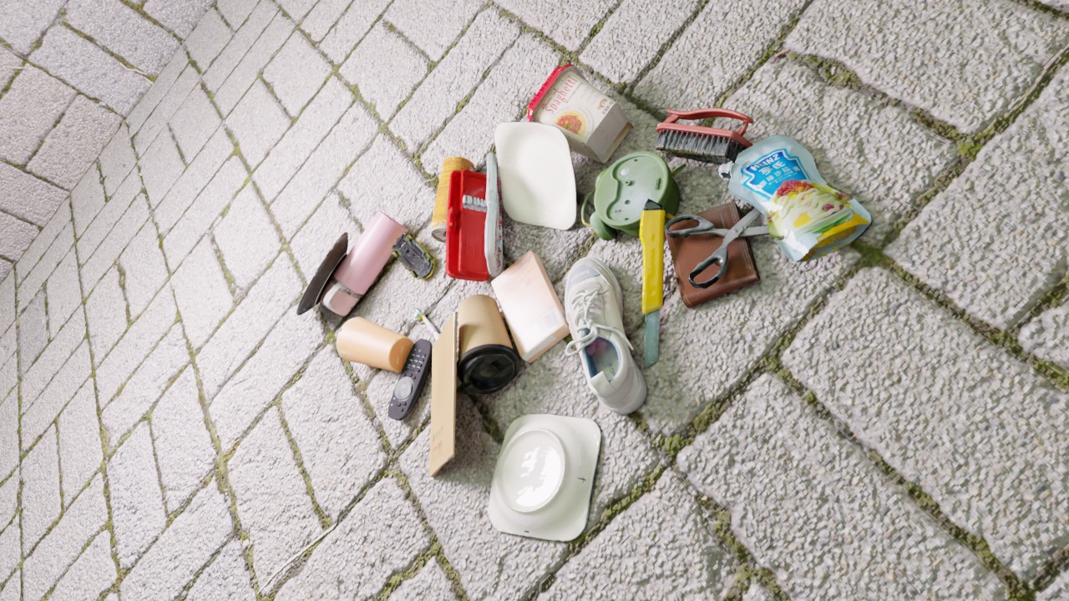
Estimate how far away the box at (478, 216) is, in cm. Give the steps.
Edge pixels: (488, 153), (487, 279)
Actual size across the line of sight ≈ 20.2 cm
Size in pixels = sqrt((488 - 487)^2 + (279 - 153)^2) = 126 px
Focal length ≈ 770 px
Depth = focal length * actual size / size in pixels = 770 * 20.2 / 126 = 123.4 cm
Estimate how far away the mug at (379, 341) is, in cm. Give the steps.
Edge pixels: (337, 331), (405, 360)
Actual size across the line of sight ≈ 12.3 cm
Size in pixels = sqrt((405 - 337)^2 + (360 - 331)^2) = 74 px
Depth = focal length * actual size / size in pixels = 770 * 12.3 / 74 = 128.0 cm
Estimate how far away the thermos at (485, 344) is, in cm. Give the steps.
Edge pixels: (487, 295), (488, 394)
Actual size across the line of sight ≈ 14.4 cm
Size in pixels = sqrt((488 - 487)^2 + (394 - 295)^2) = 99 px
Depth = focal length * actual size / size in pixels = 770 * 14.4 / 99 = 112.0 cm
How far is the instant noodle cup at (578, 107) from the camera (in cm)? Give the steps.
Edge pixels: (541, 86), (620, 143)
Actual size across the line of sight ≈ 15.0 cm
Size in pixels = sqrt((620 - 541)^2 + (143 - 86)^2) = 97 px
Depth = focal length * actual size / size in pixels = 770 * 15.0 / 97 = 119.1 cm
